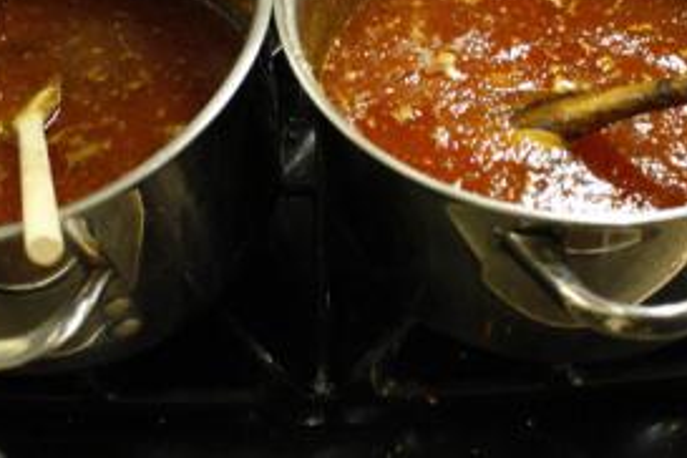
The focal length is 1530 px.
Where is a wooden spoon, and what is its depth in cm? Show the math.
Location: (39, 177)
Edges: (36, 94), (41, 265)
Size in the image = √((41 − 36)² + (265 − 94)²) = 171 px
Real size ≈ 7.8 cm
Depth = focal length × real size / size in the image = 1530 × 7.8 / 171 = 69.8 cm
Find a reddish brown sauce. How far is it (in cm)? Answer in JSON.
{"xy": [557, 44], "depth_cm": 87.8}
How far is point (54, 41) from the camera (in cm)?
89.5
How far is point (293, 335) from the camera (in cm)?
81.3
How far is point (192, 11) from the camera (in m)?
0.901
